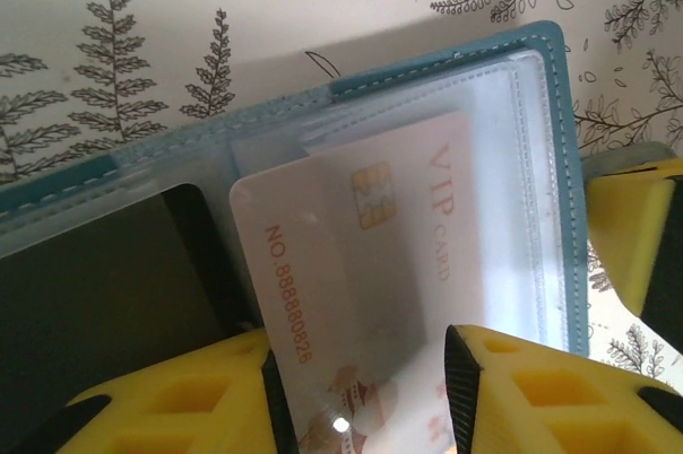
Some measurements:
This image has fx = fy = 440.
Please estimate the fingertips' distance from the wallet located at column 509, row 138. Use cm. Just the number. Answer: 5.8
Is the white card located at column 362, row 239 positioned less than 1.1 centimetres from the arm's fingertips? Answer: Nope
